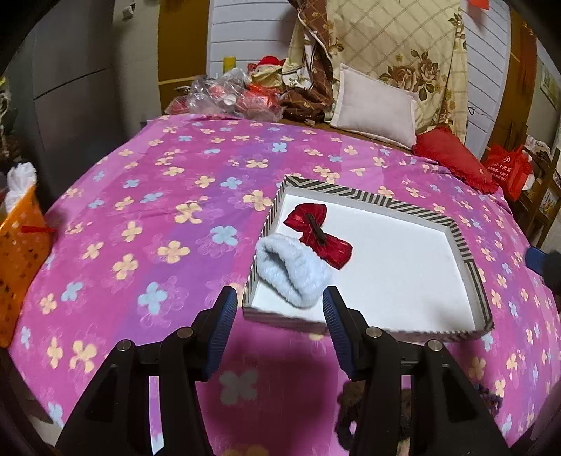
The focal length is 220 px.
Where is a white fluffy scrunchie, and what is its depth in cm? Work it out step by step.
Location: (287, 263)
Edge pixels: (273, 287), (309, 246)
Apparent size = sqrt((309 - 273)^2 + (287 - 246)^2) = 55 px
True size: about 5.5 cm
Depth = focal length * true size / apparent size = 220 * 5.5 / 55 = 22.0 cm
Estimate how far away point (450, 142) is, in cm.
65.0
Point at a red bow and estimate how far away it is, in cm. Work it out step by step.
Location: (306, 217)
Edge pixels: (296, 206), (348, 261)
Apparent size = sqrt((348 - 296)^2 + (261 - 206)^2) = 76 px
True size: about 10.5 cm
Depth = focal length * true size / apparent size = 220 * 10.5 / 76 = 30.4 cm
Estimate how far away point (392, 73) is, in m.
0.721
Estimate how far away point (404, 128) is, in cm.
75.2
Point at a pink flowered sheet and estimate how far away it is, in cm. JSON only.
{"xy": [162, 223], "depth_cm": 28.9}
